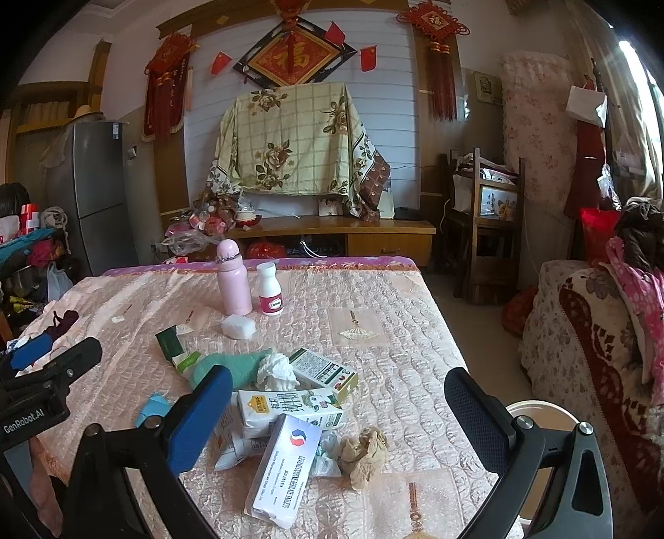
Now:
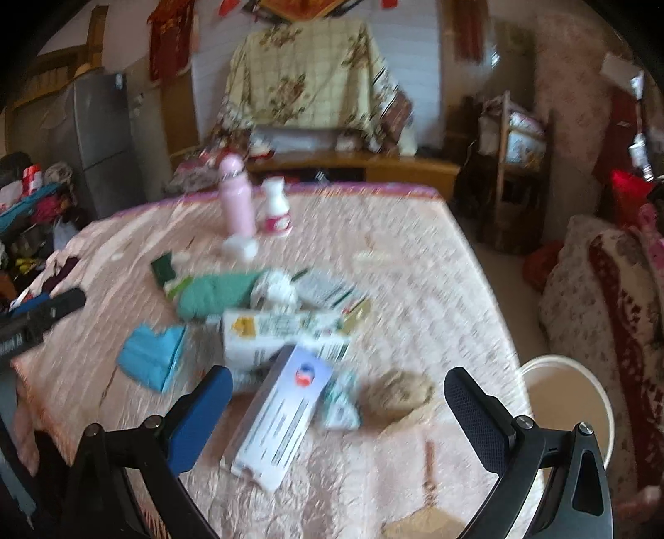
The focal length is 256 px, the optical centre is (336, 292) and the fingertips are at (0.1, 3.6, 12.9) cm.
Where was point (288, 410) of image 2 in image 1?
[289, 465]
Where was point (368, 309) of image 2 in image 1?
[356, 382]
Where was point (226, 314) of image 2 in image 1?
[241, 393]
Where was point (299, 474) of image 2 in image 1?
[309, 515]
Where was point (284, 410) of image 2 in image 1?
[285, 466]
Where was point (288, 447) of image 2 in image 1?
[294, 494]
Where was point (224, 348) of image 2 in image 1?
[244, 422]
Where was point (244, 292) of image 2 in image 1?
[250, 372]
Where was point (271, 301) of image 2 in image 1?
[274, 379]
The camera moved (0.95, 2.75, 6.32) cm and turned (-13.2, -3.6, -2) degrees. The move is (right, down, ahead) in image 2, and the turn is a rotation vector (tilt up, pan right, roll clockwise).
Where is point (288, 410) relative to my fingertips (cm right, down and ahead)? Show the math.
Match in image 1: (289, 465)
Lens distortion: too large to triangulate
Depth: about 17.5 cm
Right of the camera: about -3.5 cm
Down from the camera: about 8.9 cm
From the fingertips = (right, down, depth) - fingertips = (-3.5, 8.9, 17.5) - (0.1, 3.6, 12.9) = (-3.6, 5.3, 4.6) cm
Would the fingertips close on that exact spot? no
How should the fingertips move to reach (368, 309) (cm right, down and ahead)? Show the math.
Match in image 1: (356, 382)
Lens distortion: too large to triangulate
Depth: about 30.8 cm
Right of the camera: about 4.0 cm
Down from the camera: about 2.1 cm
From the fingertips = (right, down, depth) - fingertips = (4.0, 2.1, 30.8) - (0.1, 3.6, 12.9) = (3.9, -1.5, 17.9) cm
Would the fingertips close on that exact spot? no
